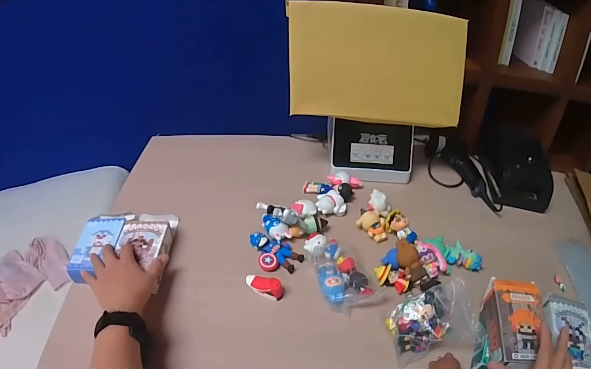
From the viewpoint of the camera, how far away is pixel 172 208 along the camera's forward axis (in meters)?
0.641

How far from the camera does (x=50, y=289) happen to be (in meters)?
0.905

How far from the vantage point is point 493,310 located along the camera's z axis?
0.411 meters

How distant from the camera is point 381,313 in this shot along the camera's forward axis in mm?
482

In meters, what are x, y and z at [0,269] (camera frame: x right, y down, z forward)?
(-0.996, 0.237, 0.916)

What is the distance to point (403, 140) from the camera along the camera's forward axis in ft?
2.170

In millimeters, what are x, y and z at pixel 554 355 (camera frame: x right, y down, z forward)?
(304, 171, 305)

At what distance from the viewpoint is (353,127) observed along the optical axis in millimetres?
661

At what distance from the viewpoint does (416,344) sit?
1.416 feet

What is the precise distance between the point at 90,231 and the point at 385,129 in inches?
21.84

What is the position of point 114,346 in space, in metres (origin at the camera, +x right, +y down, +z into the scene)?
(-0.189, 0.165, 0.322)

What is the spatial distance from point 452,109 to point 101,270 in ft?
2.071

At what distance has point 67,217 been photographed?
1146 millimetres

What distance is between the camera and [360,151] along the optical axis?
67.2 centimetres
